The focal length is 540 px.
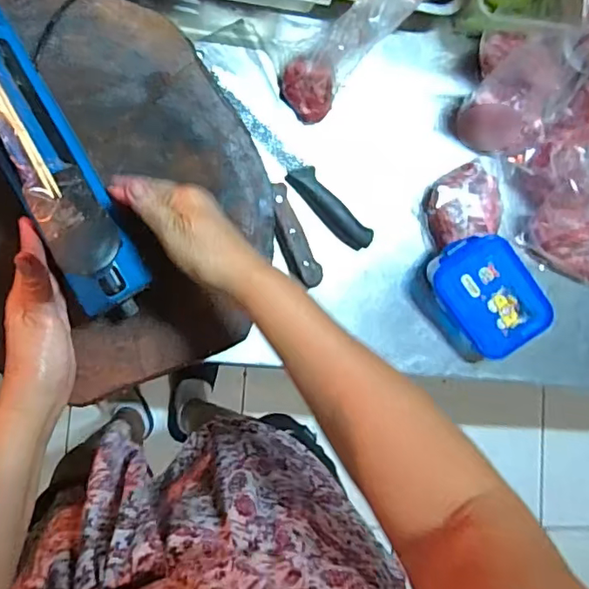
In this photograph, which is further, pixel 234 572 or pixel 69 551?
pixel 69 551

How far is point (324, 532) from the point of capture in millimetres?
514

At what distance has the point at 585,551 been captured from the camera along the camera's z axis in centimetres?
163.9

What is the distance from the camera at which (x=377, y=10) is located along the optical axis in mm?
569

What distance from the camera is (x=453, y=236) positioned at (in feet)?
2.272

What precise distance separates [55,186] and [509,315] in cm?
54.8

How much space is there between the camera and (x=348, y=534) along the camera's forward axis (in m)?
0.535

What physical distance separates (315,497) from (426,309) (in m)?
0.269

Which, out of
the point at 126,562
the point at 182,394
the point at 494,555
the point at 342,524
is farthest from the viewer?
the point at 182,394

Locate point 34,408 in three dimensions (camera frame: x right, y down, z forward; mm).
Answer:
(-189, 79, 385)

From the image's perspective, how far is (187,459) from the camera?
0.618 metres

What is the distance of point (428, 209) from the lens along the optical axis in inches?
27.46

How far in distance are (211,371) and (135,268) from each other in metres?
0.827

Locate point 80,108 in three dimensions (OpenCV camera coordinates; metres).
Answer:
(-0.216, -0.187, 0.498)

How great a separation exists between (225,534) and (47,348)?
0.669 ft

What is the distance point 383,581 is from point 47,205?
1.352 feet

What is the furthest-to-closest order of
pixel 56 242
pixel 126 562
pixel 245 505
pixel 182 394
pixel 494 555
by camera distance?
1. pixel 182 394
2. pixel 245 505
3. pixel 126 562
4. pixel 494 555
5. pixel 56 242

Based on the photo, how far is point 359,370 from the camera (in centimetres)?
40.6

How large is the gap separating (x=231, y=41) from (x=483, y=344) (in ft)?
1.560

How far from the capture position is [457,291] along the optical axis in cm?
67.4

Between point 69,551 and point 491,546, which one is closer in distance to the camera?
point 491,546

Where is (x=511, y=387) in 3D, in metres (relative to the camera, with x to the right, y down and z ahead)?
(0.568, 0.231, 1.631)
